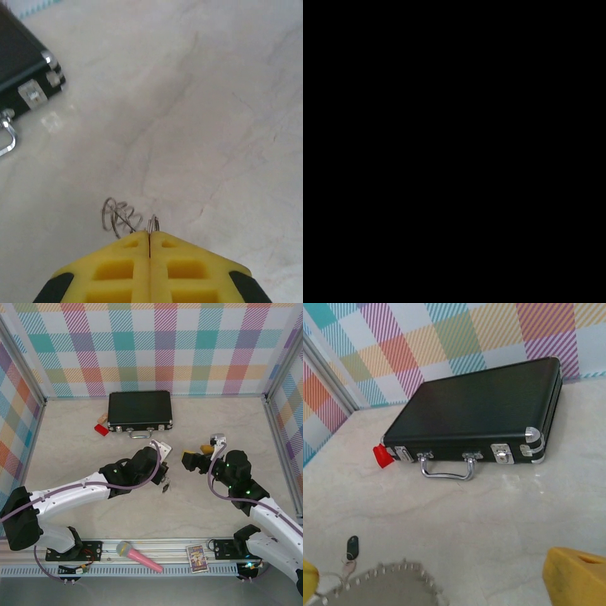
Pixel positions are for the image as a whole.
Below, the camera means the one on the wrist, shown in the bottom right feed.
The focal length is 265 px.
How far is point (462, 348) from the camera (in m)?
0.58
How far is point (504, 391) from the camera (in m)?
0.44
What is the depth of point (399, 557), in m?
0.39
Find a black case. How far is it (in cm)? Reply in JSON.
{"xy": [480, 410], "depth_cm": 43.4}
